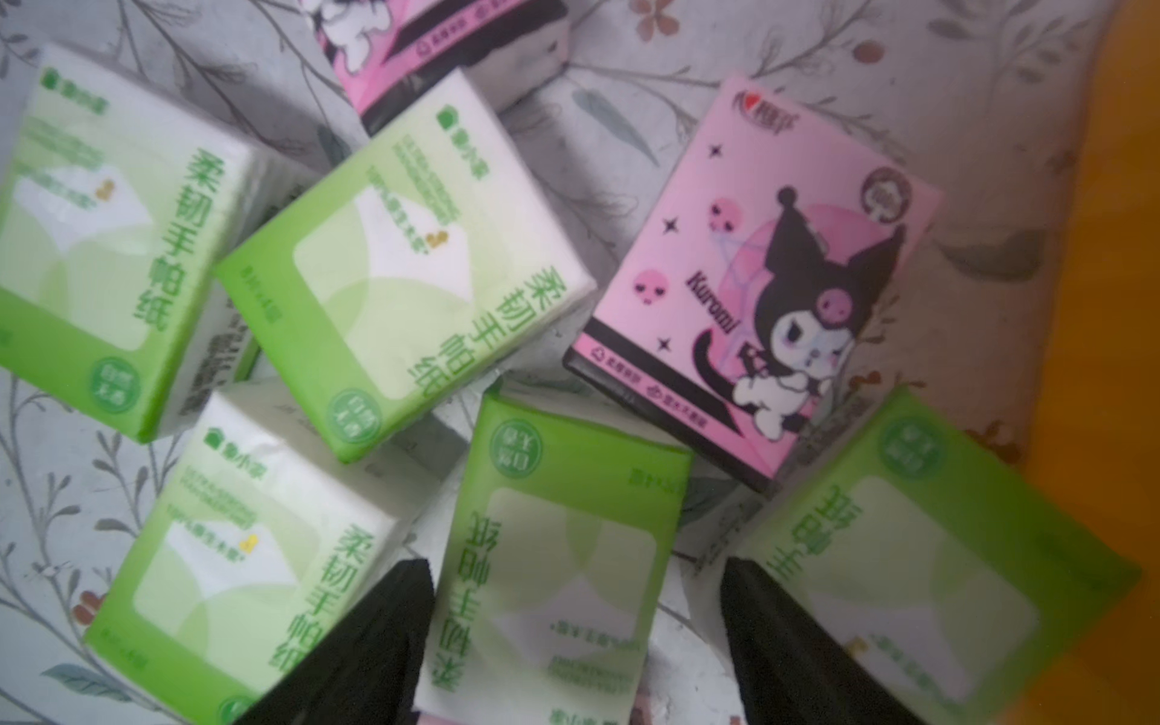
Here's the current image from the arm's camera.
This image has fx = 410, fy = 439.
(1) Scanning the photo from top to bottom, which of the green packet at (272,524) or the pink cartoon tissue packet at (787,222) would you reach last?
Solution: the green packet
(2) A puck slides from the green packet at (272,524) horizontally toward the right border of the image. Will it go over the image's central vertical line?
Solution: yes
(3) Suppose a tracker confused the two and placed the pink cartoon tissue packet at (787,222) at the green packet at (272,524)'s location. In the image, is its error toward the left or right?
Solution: left
